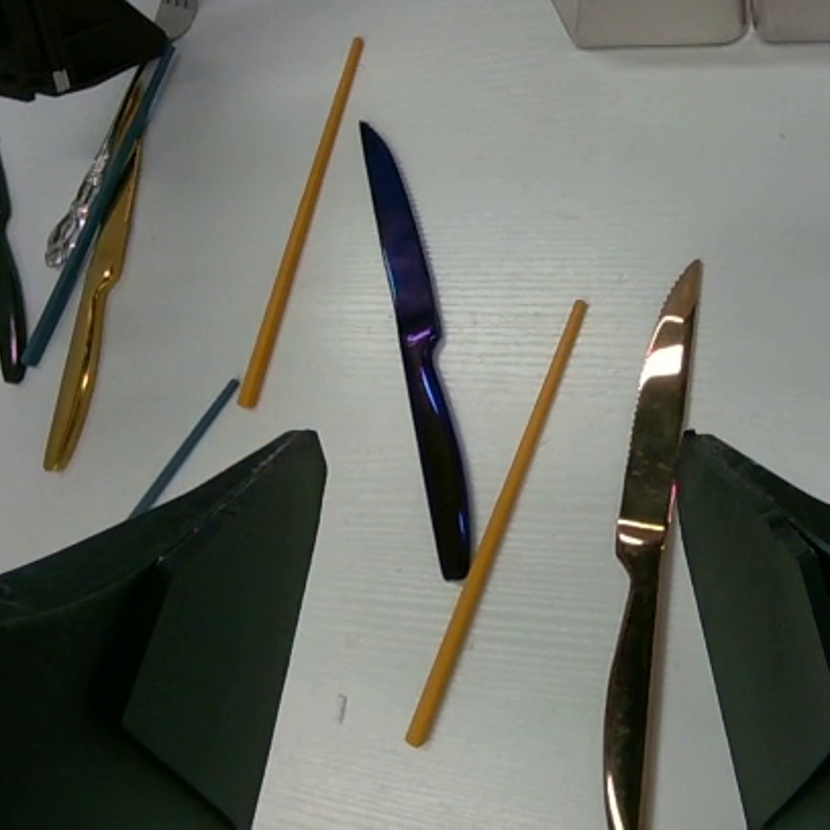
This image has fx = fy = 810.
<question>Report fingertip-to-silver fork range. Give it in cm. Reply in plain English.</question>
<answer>About 39.2 centimeters straight-line.</answer>
